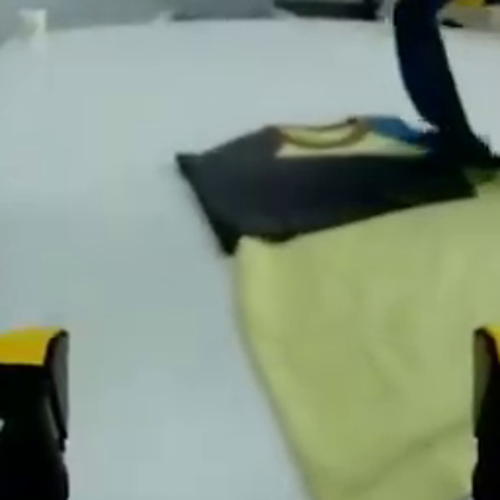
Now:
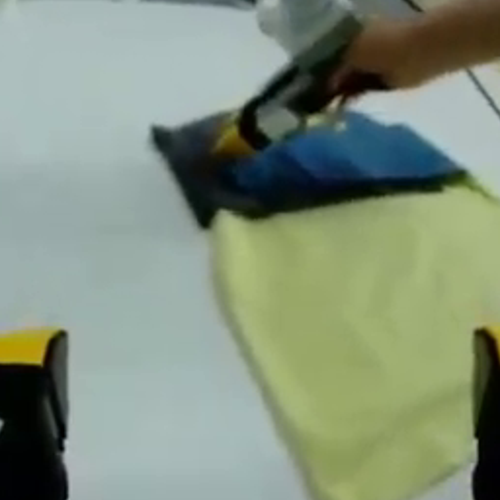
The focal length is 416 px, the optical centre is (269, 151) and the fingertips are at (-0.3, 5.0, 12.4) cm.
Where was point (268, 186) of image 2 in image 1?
[293, 206]
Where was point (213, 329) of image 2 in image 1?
[231, 357]
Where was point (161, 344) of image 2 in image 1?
[175, 371]
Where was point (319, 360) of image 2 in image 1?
[334, 383]
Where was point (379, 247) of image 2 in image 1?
[403, 259]
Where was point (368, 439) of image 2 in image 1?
[379, 462]
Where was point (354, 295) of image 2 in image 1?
[374, 312]
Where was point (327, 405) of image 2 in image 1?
[339, 428]
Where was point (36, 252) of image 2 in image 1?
[59, 282]
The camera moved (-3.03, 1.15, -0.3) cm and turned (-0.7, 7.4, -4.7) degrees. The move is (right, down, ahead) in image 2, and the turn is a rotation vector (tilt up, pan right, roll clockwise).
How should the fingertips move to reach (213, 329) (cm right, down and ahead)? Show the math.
Same point in image 1: (231, 357)
Lens distortion: noticeable, but triangulation still works here
With the camera's turn undone = (231, 357) rotated by (0.7, -7.4, 4.7) degrees = (159, 349)
Shift in x = 159 - 213 = -54 px
Pixels from centre = 159 - 269 = -110 px
Depth = (focal length · move right - pixels from centre · move ahead) / shift = (416 · (-3.03) - (-110) · (-0.3)) / (-54) = (-1260.48 - 33) / (-54) = -1293.48 / (-54) = 24.0 cm
Right of the camera ≈ -3.4 cm
Down from the camera ≈ 10.9 cm
From the fingertips = (right, down, depth) - fingertips = (-3.4, 10.9, 24.0) - (-0.3, 5.0, 12.4) = (-3.1, 5.9, 11.6) cm
Between the fingers? no
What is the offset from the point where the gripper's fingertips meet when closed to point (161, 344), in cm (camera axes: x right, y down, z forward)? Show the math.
Same point in image 1: (175, 371)
Lens distortion: noticeable, but triangulation still works here
With the camera's turn undone = (175, 371) rotated by (0.7, -7.4, 4.7) degrees = (99, 363)
Shift in x = 99 - 161 = -62 px
Pixels from centre = 99 - 269 = -170 px
Depth = (focal length · move right - pixels from centre · move ahead) / shift = (416 · (-3.03) - (-170) · (-0.3)) / (-62) = (-1260.48 - 51) / (-62) = -1311.48 / (-62) = 21.2 cm
Right of the camera ≈ -6.1 cm
Down from the camera ≈ 11.0 cm
From the fingertips = (right, down, depth) - fingertips = (-6.1, 11.0, 21.2) - (-0.3, 5.0, 12.4) = (-5.8, 6.0, 8.8) cm
Between the fingers? no
